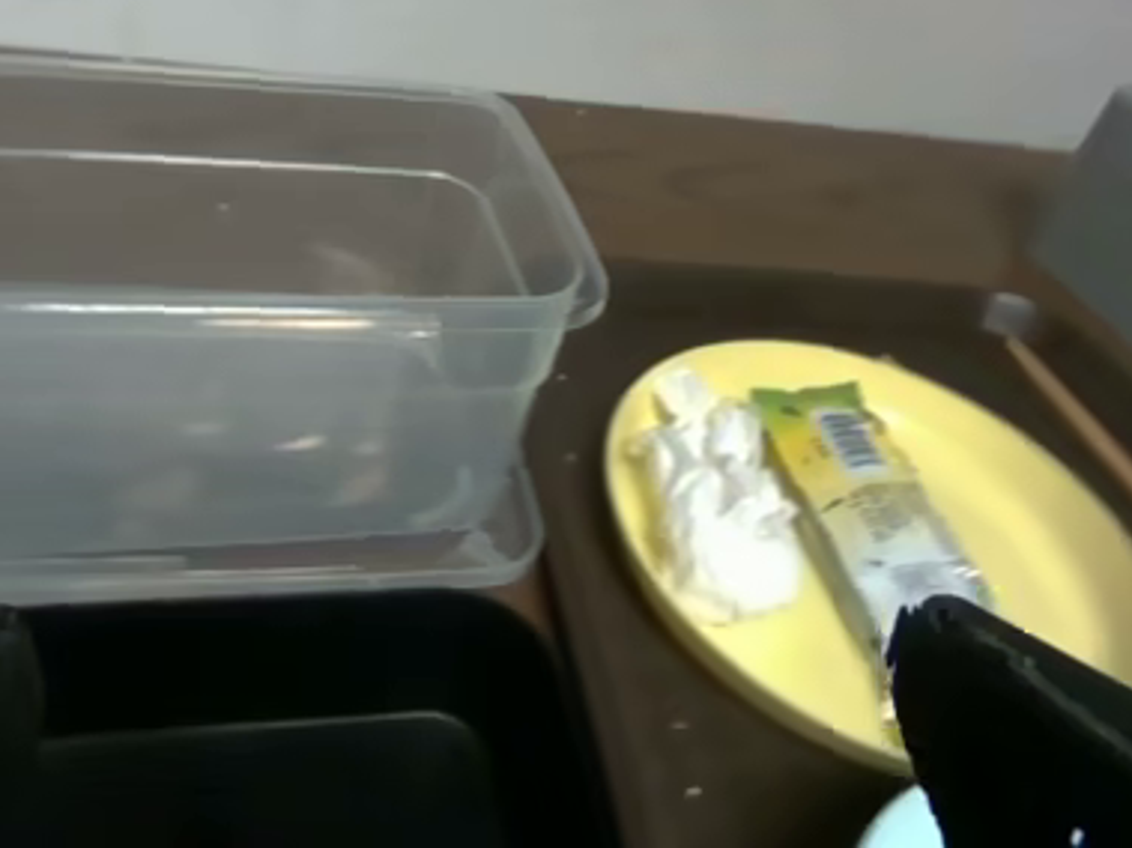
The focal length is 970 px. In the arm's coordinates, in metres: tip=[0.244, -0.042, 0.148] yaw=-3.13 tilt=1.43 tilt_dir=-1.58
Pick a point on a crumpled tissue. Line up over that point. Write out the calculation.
Crumpled tissue: pixel (706, 506)
Going straight down, the gripper lands: below the image
Offset right in the image ≈ 0.103 m
Offset up in the image ≈ 0.158 m
Image right, in the arm's axes = (cos(yaw), sin(yaw)) = (cos(-3.13), sin(-3.13)) = (-1.000, -0.012)
Image up, in the arm's axes = (-sin(yaw), cos(yaw)) = (0.012, -1.000)
Move = offset right · image right + offset up · image up = 0.103 · (-1.000, -0.012) + 0.158 · (0.012, -1.000) = (-0.101, -0.159) m
New position = tip + move = (0.244, -0.042) + (-0.101, -0.159) = (0.143, -0.201) m
Length of the move = √((-0.101)² + (-0.159)²) = 0.188 m
Lined up before the move (within 0.02 m)? 0.188 ≥ 0.02, so no
